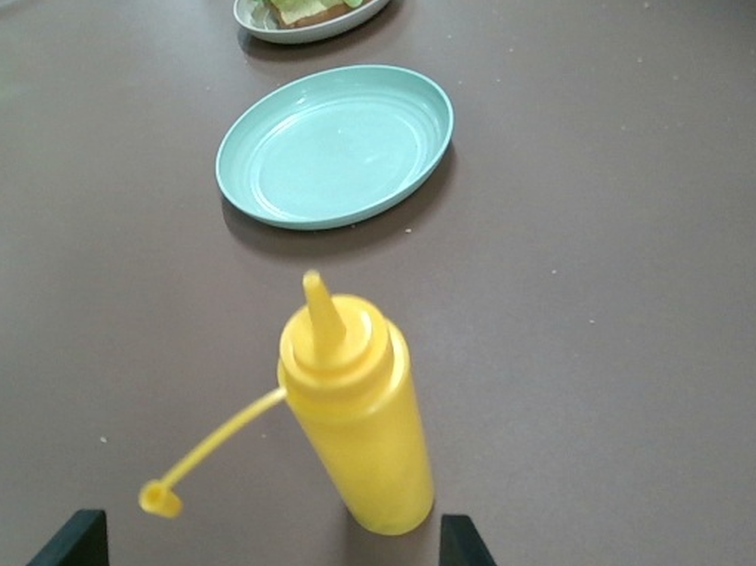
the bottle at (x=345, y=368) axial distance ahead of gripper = 2.3 centimetres
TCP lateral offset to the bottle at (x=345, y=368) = Right by 2.0 centimetres
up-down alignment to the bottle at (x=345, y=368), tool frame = Up by 4.1 centimetres
